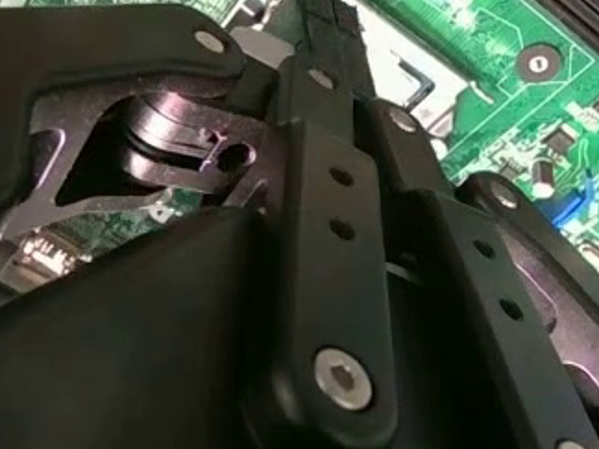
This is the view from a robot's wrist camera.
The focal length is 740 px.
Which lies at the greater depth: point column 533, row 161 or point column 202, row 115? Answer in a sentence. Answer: Of the two, point column 533, row 161 and point column 202, row 115, the farther is point column 533, row 161.
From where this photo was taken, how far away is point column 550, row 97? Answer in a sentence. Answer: The camera sees point column 550, row 97 at a depth of 20.8 centimeters.
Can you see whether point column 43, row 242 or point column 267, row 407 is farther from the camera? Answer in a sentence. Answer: Of point column 43, row 242 and point column 267, row 407, the one sitting further away is point column 43, row 242.
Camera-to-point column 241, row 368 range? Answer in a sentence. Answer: From the viewpoint of this photo, point column 241, row 368 is 7.5 centimeters away.
